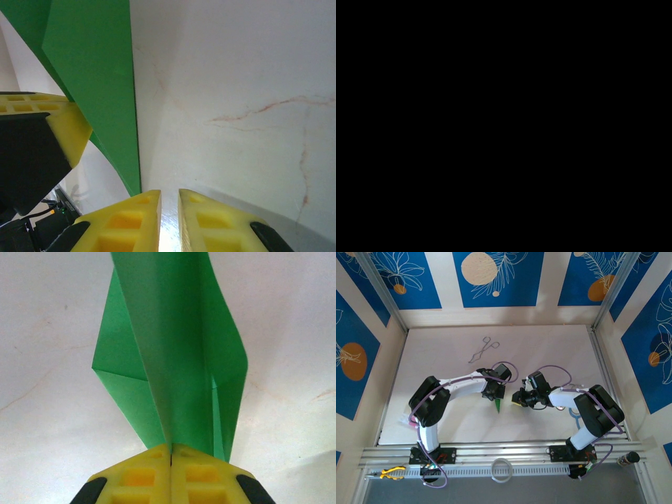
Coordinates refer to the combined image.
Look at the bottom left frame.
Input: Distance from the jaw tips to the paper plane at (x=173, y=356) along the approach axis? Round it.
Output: 3 cm
